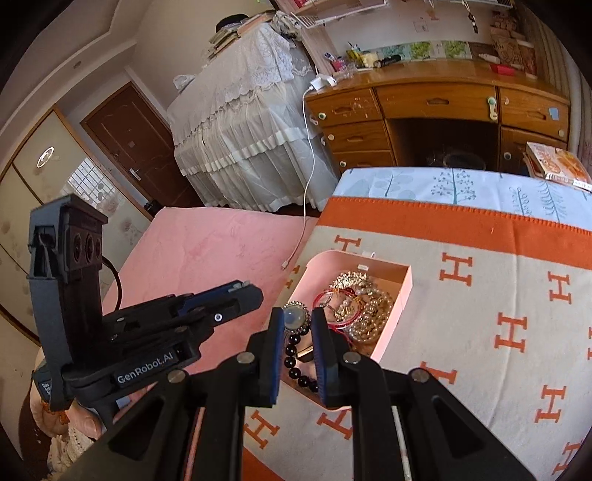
The pink box seen at x=405, y=292 has a depth from the camera of 235 millimetres.
The depth at the round pearl brooch seen at x=295, y=319 is 124 millimetres.
The distance from the camera to the spot at pixel x=337, y=193 is 442 millimetres.
The estimated distance from the round pearl brooch seen at x=295, y=319 to the pink box seen at x=405, y=292 is 167 millimetres.
From where the picture was taken, the spot at pixel x=440, y=136 is about 874 millimetres away.
In this image, the spot at pixel x=326, y=130 is behind the spot at pixel x=342, y=397 by roughly 914 millimetres.
The real-world distance between the spot at pixel x=326, y=130 and the spot at pixel x=337, y=193 is approximately 728 millimetres.
Of the two, the spot at pixel x=239, y=127 and the spot at pixel x=117, y=213, the one nearest the camera is the spot at pixel x=239, y=127.
